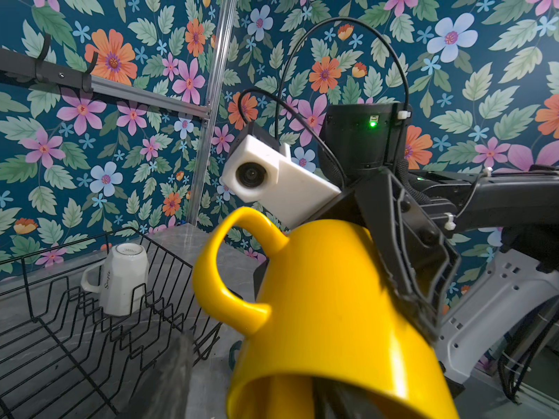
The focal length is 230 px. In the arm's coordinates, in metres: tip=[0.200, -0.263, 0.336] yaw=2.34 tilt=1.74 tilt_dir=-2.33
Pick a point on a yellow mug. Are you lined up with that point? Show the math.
Yellow mug: at (324, 325)
Going straight down, the gripper lands at: (249, 347)
Offset right in the picture ≈ 0.021 m
Offset up in the picture ≈ -0.007 m, ignoring height (the point only appears above the landing spot because of the viewpoint)
Picture right, in the arm's axes = (cos(yaw), sin(yaw)) = (cos(2.34), sin(2.34)) = (-0.696, 0.718)
Picture up, in the arm's axes = (-sin(yaw), cos(yaw)) = (-0.718, -0.696)
Move = offset right · picture right + offset up · picture up = 0.021 · (-0.696, 0.718) + (-0.007) · (-0.718, -0.696) = (-0.010, 0.020) m
Target = tip + move = (0.200, -0.263) + (-0.010, 0.020) = (0.190, -0.243) m
Length of the move = √((-0.010)² + 0.020²) = 0.022 m
Lined up (within 0.02 m)? 0.022 ≥ 0.02, so no
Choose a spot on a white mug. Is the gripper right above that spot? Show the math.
White mug: at (126, 262)
Going straight down, the gripper lands at: (249, 347)
Offset right in the picture ≈ -0.180 m
Offset up in the picture ≈ 0.303 m
Picture right, in the arm's axes = (cos(yaw), sin(yaw)) = (cos(2.34), sin(2.34)) = (-0.696, 0.718)
Picture up, in the arm's axes = (-sin(yaw), cos(yaw)) = (-0.718, -0.696)
Move = offset right · picture right + offset up · picture up = -0.180 · (-0.696, 0.718) + 0.303 · (-0.718, -0.696) = (-0.092, -0.340) m
Target = tip + move = (0.200, -0.263) + (-0.092, -0.340) = (0.108, -0.603) m
Length of the move = √((-0.092)² + (-0.340)²) = 0.352 m
Lined up (within 0.02 m)? 0.352 ≥ 0.02, so no
